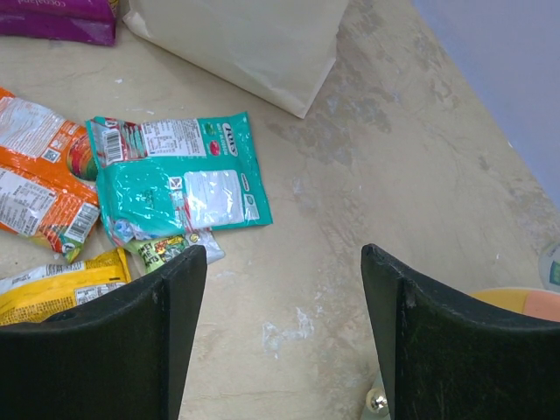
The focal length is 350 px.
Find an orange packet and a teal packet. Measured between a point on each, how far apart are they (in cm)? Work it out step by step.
Orange packet: pixel (49, 207), depth ≈ 31.2 cm
Teal packet: pixel (176, 177), depth ≈ 34.7 cm
Difference in the image plane ≈ 11.1 cm
Depth difference = 34.7 − 31.2 = 3.5 cm
Total distance = √(difference in the image plane² + depth difference²) = √(11.1² + 3.5²) = 11.6 cm
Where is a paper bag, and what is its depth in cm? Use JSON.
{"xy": [273, 47], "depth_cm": 35.3}
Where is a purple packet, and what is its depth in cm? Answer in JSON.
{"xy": [82, 21], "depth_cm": 38.4}
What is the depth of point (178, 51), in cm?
40.6
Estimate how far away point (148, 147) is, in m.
0.34
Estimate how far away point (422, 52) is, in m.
0.54
